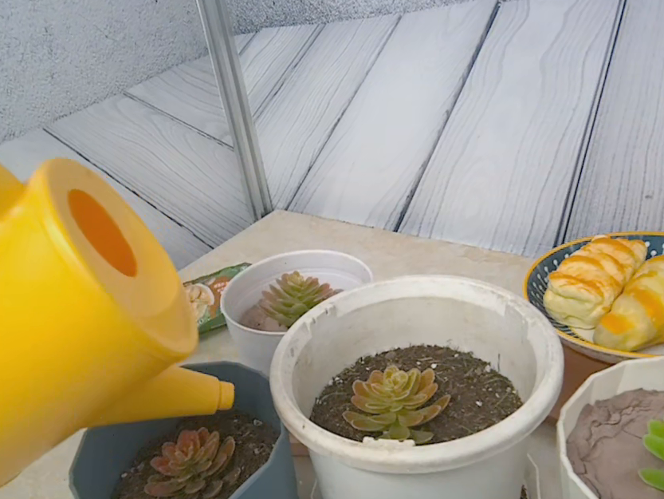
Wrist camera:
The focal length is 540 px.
Let me check the distance from the surface at [553, 106] to the yellow watering can near [8, 344]. Measure in millimetres. Just the number.

574

Let me check the distance from the surface at [565, 447] to the spout near [198, 398]. Measure in millimetres. Just the number.

186

Let me check the distance from the surface at [555, 308] to the surface at [139, 176]. Measure in millimetres. Just the number.

599

Let me check the distance from the surface at [218, 267] to the surface at [309, 132]. Measure in millimetres. Just the number.

238

Pick the farther one: the spout near [198, 398] or the yellow watering can near [8, 344].

spout

From where this photo was taken, how far away is the surface at [265, 203]? Measure in millimetres. Just the number.

942

